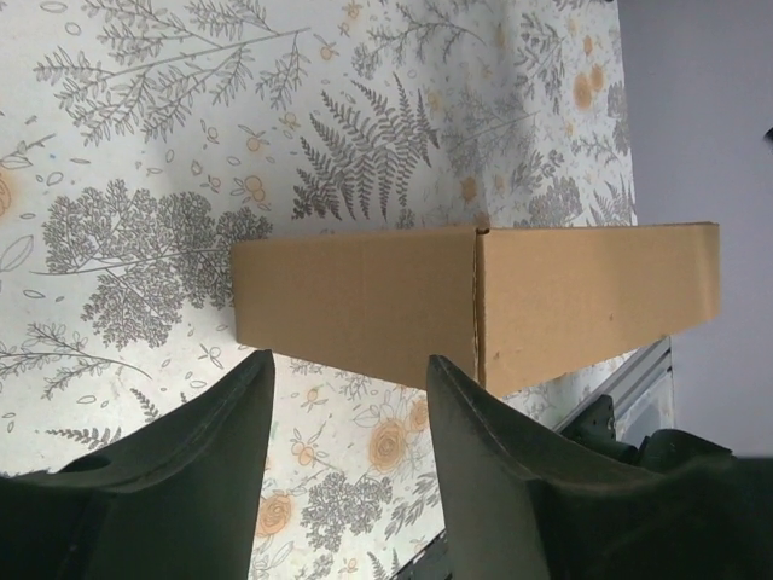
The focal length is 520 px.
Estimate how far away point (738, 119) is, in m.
0.62
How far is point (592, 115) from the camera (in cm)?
59.3
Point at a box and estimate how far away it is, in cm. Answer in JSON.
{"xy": [529, 302], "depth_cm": 19.4}
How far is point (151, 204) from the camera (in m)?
0.28
